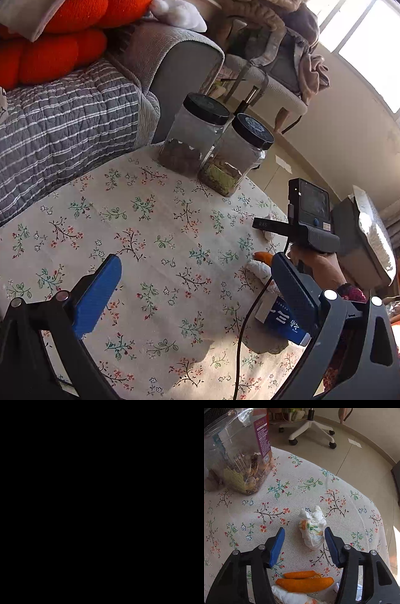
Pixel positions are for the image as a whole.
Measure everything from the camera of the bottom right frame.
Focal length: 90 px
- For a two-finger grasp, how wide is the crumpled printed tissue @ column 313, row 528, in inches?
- 1.2 in.
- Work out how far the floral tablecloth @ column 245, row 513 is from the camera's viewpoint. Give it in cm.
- 13.1 cm.
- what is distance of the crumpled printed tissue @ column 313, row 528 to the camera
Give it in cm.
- 11.2 cm.
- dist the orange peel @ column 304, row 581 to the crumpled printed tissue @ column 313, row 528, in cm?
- 7.3 cm.
